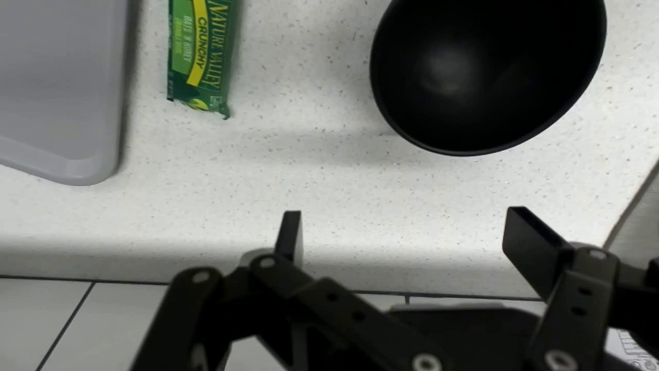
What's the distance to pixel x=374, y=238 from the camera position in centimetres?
40.1 cm.
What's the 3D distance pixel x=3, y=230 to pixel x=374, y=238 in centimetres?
43.0 cm.
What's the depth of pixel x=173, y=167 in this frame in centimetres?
35.5 cm.
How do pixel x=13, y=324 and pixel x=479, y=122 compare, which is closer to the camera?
Pixel x=479, y=122.
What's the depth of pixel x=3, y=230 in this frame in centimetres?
43.9 cm.
